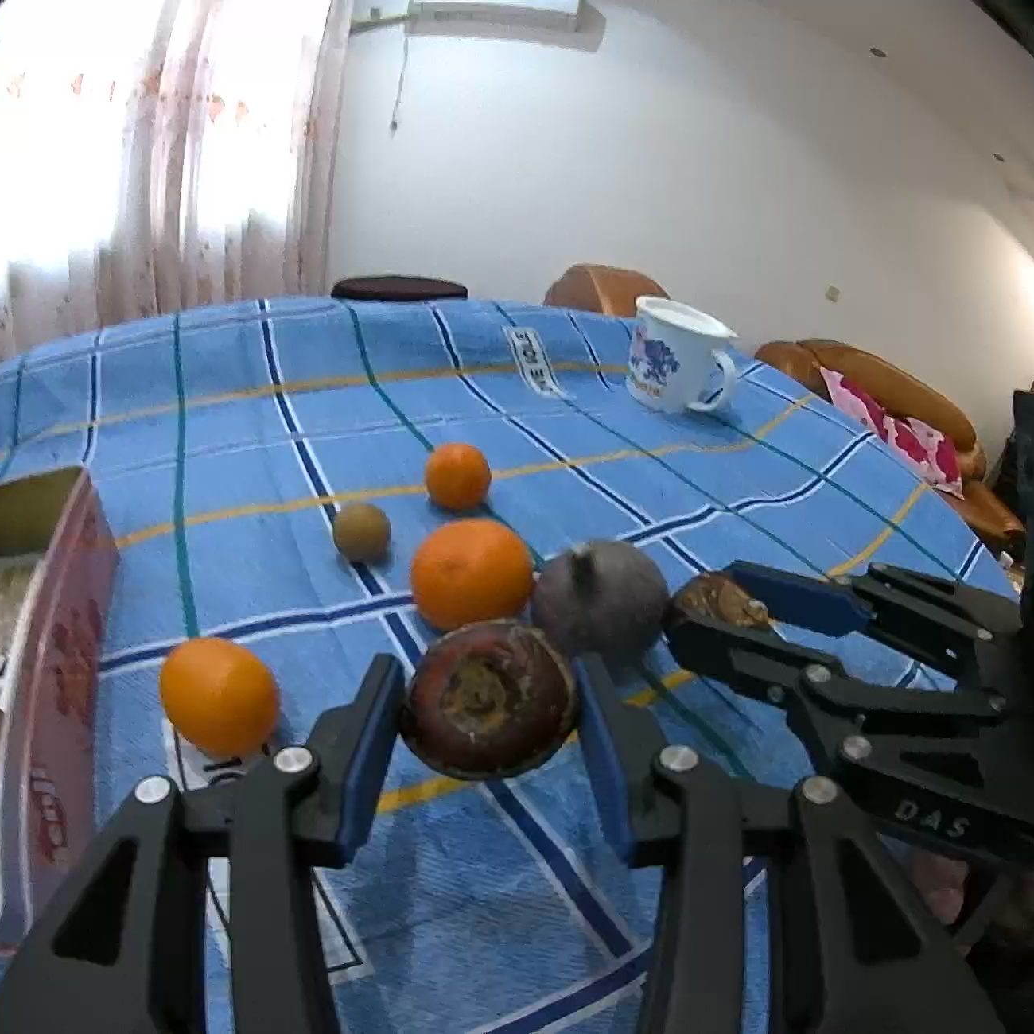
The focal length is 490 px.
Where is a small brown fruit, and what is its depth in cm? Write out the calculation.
Pixel: (361, 531)
Edge pixels: (362, 502), (362, 565)
Size in the image = 565 - 502 = 63 px
True size ≈ 2.7 cm
Distance from the camera = focal length × true size / size in the image = 490 × 2.7 / 63 = 21.0 cm
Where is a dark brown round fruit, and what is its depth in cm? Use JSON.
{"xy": [488, 704], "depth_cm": 10.2}
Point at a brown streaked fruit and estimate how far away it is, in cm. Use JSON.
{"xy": [719, 600], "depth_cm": 14.1}
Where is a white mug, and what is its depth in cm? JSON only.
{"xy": [675, 362], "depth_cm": 40.5}
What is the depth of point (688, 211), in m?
1.922
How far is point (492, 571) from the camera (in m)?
0.171
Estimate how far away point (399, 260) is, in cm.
218.0
